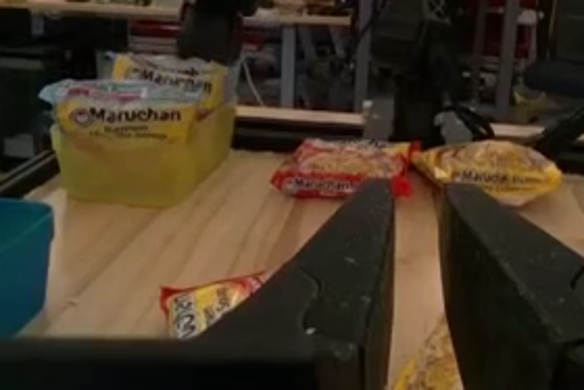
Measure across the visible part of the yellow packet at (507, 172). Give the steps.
True size: about 12.7 cm
Edges: (431, 150), (557, 187)
Size in the image = sqrt((557 - 431)^2 + (187 - 150)^2) = 131 px
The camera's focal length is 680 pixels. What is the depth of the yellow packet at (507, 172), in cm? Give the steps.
Depth = focal length * true size / size in the image = 680 * 12.7 / 131 = 65.9 cm
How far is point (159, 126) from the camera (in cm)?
59.0
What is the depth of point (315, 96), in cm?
323.4
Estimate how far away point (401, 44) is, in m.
0.73
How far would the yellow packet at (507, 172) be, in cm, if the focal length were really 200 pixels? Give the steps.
Depth = focal length * true size / size in the image = 200 * 12.7 / 131 = 19.4 cm
